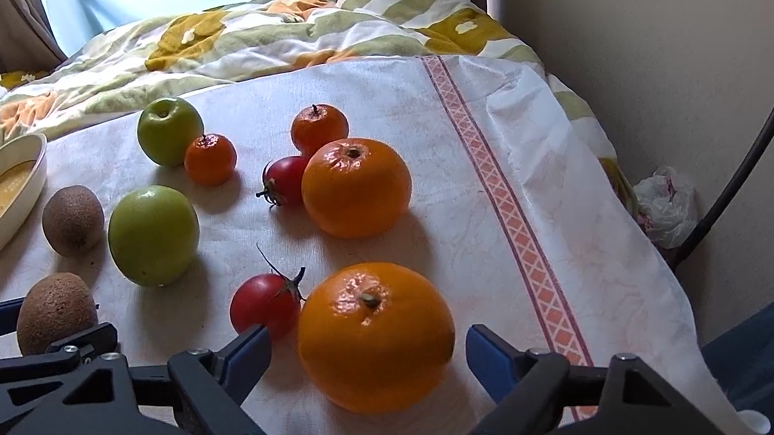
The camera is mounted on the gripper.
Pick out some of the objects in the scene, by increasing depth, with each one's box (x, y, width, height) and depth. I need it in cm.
1. orange fruit: [297, 262, 158, 152]; 13.1 cm
2. brown kiwi: [17, 272, 81, 84]; 16.8 cm
3. red tomato: [229, 257, 76, 84]; 17.4 cm
4. green apple: [108, 186, 91, 100]; 18.8 cm
5. orange fruit: [301, 139, 111, 100]; 19.8 cm
6. brown kiwi: [42, 185, 62, 72]; 21.7 cm
7. red tomato: [256, 156, 53, 50]; 23.0 cm
8. orange fruit: [184, 134, 53, 52]; 25.1 cm
9. orange fruit: [291, 104, 58, 53]; 25.6 cm
10. green apple: [137, 98, 67, 69]; 25.8 cm
11. clear plastic bag: [634, 167, 64, 82]; 54.2 cm

